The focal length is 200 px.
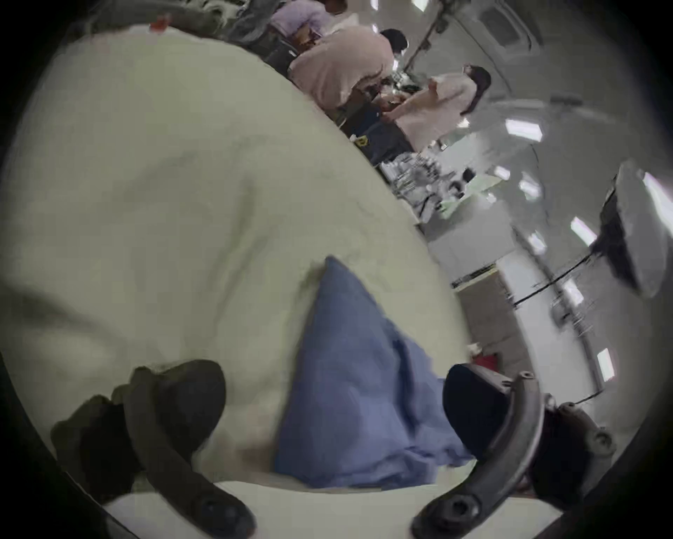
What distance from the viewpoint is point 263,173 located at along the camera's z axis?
17.4 centimetres

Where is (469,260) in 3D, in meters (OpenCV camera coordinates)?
(2.374, -0.168, 3.059)

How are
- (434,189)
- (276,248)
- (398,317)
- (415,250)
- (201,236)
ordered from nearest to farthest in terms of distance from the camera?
(201,236) < (276,248) < (398,317) < (415,250) < (434,189)

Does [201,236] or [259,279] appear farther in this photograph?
[259,279]

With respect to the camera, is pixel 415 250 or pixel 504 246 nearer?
pixel 415 250

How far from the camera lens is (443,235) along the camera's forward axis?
2978mm

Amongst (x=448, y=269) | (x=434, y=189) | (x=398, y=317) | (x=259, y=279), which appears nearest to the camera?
(x=259, y=279)

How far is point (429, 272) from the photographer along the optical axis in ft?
2.252

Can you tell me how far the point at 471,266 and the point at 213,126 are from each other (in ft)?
12.883

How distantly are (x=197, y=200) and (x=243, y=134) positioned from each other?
0.417 ft

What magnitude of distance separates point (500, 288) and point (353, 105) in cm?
177.4

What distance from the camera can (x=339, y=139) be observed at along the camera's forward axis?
1.786 feet

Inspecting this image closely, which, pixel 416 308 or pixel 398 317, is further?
pixel 416 308

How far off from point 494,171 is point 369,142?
19.693 feet

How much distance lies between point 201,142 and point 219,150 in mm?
20

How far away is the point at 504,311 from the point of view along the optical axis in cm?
91.4

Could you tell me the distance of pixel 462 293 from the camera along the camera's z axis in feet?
3.993

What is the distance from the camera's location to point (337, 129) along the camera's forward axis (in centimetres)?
63.7

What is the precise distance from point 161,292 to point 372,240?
0.980ft

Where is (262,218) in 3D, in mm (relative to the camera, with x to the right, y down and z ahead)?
(-60, -42, 149)

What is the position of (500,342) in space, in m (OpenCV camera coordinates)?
(0.912, 0.403, 0.824)

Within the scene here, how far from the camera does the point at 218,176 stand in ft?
0.417

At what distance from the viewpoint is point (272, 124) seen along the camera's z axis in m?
0.242
